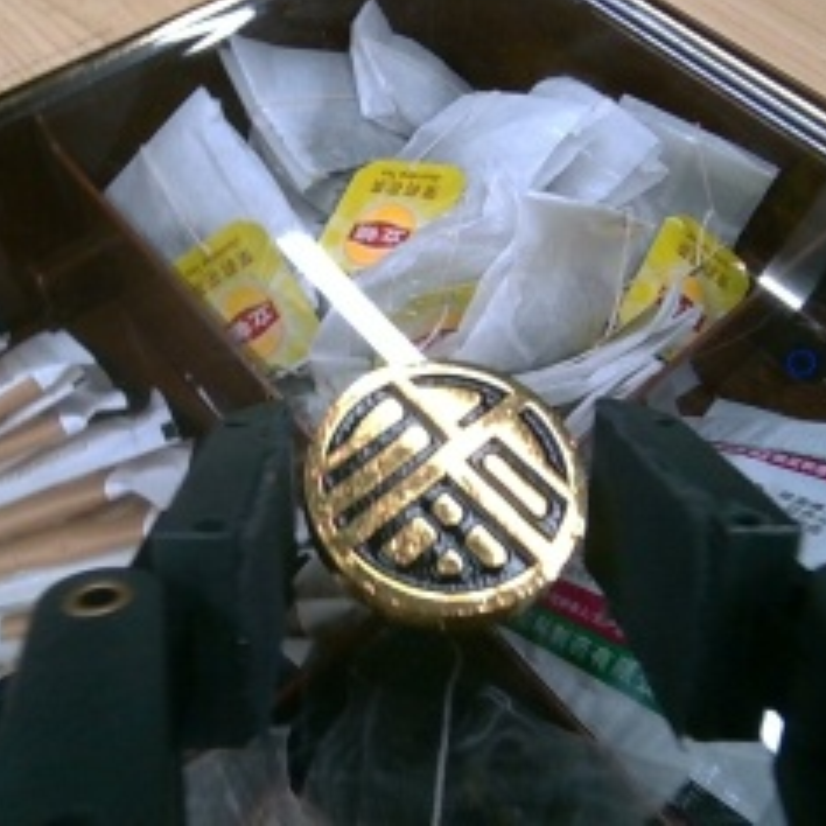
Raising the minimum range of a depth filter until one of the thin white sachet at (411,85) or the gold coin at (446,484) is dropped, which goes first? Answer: the gold coin
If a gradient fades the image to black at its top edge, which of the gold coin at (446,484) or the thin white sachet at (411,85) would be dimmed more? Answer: the thin white sachet
